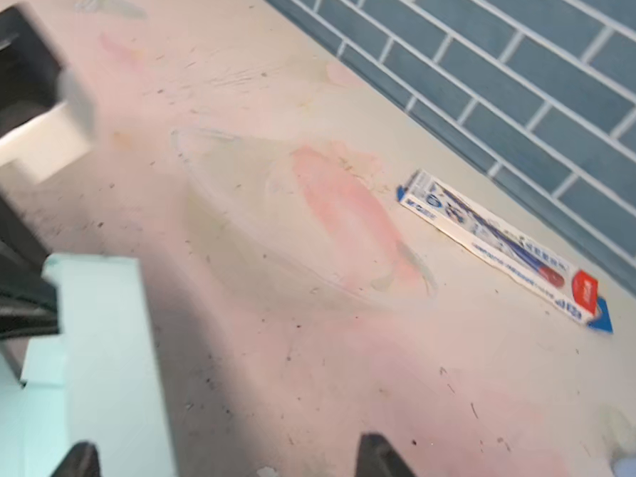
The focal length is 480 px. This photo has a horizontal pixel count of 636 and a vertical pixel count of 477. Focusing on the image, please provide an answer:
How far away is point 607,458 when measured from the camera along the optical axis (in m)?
0.41

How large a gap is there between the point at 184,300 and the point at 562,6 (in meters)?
0.45

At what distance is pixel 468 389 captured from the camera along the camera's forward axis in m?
0.40

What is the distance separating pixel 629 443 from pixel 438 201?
0.22 metres

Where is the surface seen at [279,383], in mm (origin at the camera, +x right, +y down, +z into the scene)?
(-30, 92, 342)

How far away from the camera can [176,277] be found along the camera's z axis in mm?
357

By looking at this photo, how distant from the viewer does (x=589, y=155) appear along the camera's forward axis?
1.819 feet

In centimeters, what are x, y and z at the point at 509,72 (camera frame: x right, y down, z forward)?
(20.2, -17.3, 56.5)

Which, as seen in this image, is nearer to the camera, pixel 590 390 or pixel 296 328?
pixel 296 328

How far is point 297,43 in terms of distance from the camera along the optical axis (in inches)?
24.81

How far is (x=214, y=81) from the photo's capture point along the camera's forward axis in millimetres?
521

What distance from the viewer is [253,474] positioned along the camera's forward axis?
303 mm

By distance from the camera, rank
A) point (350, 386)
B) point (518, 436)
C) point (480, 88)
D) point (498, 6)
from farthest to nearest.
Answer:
point (480, 88) → point (498, 6) → point (518, 436) → point (350, 386)

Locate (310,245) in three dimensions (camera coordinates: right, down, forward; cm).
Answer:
(-1.0, 0.5, 42.8)

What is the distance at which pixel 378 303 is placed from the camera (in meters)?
0.42

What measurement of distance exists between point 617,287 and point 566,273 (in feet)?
0.25

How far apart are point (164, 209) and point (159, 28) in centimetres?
27.6

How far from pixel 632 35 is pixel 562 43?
55 mm

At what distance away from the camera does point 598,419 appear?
0.43 meters

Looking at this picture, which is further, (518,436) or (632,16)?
(632,16)

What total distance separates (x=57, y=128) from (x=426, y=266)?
37.0cm

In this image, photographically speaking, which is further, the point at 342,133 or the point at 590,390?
the point at 342,133

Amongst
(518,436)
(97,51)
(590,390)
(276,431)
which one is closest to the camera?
(276,431)
